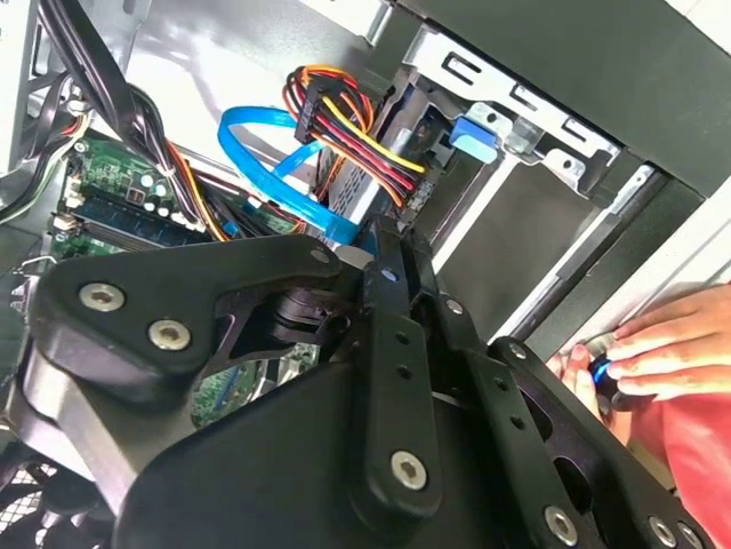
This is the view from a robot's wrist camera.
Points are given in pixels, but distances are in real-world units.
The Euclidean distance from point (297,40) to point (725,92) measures 226mm.
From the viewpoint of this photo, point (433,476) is 66mm away.
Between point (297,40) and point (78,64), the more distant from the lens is point (297,40).
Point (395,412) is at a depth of 74mm.
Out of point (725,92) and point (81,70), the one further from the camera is point (81,70).
